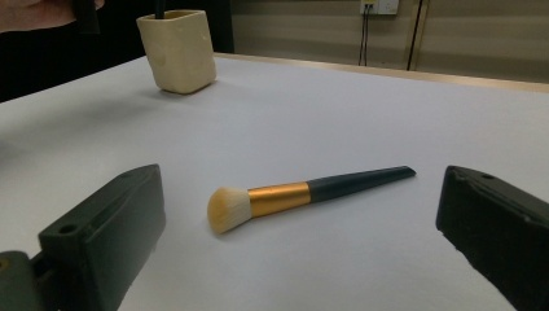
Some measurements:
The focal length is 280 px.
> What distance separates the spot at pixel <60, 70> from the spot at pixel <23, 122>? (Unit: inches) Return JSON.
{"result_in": 20.2}
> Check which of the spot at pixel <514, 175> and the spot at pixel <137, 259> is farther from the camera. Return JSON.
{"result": "spot at pixel <514, 175>"}
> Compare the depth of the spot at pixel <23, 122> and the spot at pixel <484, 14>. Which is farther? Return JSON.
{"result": "spot at pixel <484, 14>"}
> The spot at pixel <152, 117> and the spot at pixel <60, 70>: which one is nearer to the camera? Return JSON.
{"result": "spot at pixel <152, 117>"}
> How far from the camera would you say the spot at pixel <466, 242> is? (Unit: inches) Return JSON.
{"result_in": 3.1}
